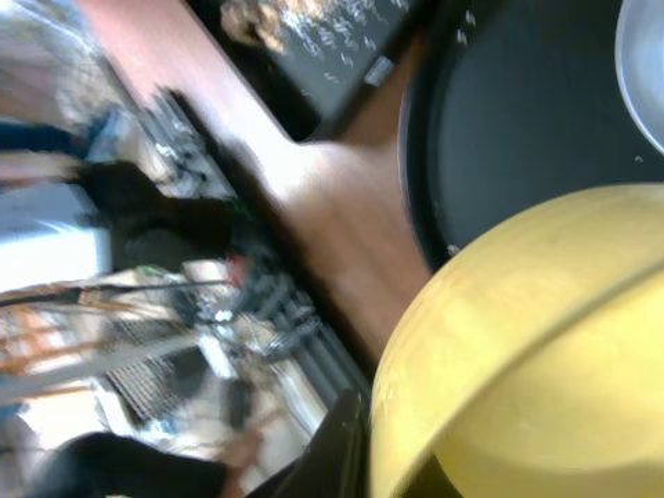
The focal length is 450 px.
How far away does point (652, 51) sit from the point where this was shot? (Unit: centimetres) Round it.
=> 25
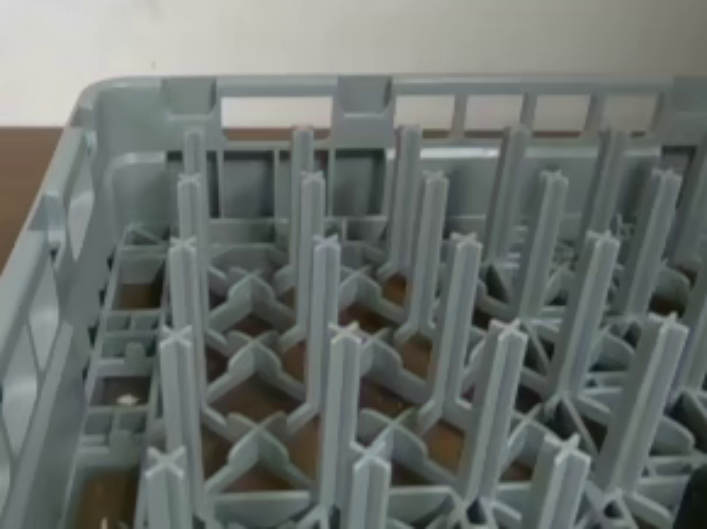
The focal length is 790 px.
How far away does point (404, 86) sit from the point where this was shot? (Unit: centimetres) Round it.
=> 43
